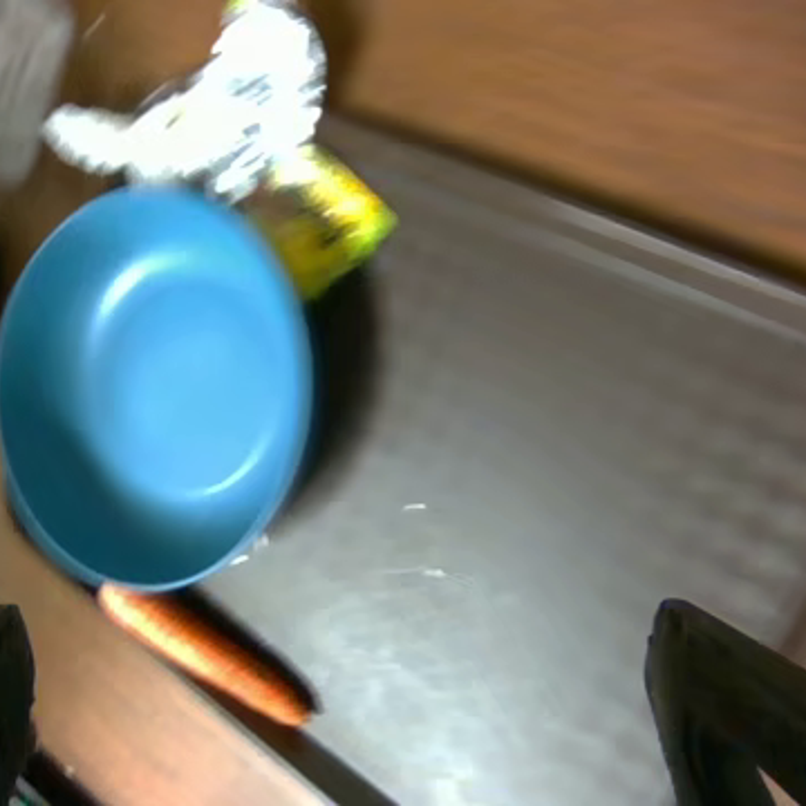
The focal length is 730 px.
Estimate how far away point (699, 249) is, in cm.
29.5
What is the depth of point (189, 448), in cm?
40.5
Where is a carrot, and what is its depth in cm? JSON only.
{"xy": [173, 630], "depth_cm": 38.4}
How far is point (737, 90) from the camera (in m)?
0.291
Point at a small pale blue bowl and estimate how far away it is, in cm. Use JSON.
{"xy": [153, 368], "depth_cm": 41.6}
